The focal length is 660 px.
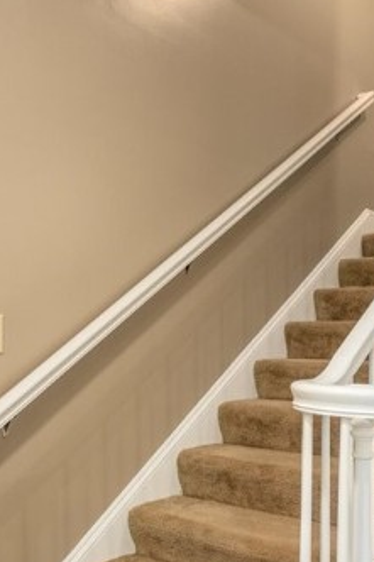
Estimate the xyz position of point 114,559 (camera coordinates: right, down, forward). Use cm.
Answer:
(-25, 95, 218)

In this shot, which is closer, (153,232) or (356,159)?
(153,232)

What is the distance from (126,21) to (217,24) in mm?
573

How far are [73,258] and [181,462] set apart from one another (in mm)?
873

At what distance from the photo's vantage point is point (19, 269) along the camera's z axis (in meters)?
2.01

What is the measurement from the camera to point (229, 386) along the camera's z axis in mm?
2756

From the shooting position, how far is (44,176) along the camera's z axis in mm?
2110

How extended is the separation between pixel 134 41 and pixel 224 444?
1.55 metres

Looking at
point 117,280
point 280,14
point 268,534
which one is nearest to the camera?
point 268,534

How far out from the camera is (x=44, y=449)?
2.03m

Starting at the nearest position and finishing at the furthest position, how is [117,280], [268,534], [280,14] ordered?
[268,534] < [117,280] < [280,14]

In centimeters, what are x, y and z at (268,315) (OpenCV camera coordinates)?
(38, 17, 304)

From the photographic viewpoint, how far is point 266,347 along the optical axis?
2.97m

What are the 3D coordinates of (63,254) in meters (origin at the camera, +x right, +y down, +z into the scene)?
(-0.38, -0.07, 2.14)

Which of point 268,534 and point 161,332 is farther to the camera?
point 161,332

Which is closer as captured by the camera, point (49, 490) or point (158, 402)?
point (49, 490)

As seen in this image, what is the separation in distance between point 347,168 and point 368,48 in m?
0.76

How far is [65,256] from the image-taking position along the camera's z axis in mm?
2146

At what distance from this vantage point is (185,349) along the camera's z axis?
258 centimetres

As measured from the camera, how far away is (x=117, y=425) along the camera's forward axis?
2275 millimetres

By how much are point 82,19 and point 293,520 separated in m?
1.76

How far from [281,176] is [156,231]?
29.6 inches

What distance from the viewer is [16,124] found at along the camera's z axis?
2041mm
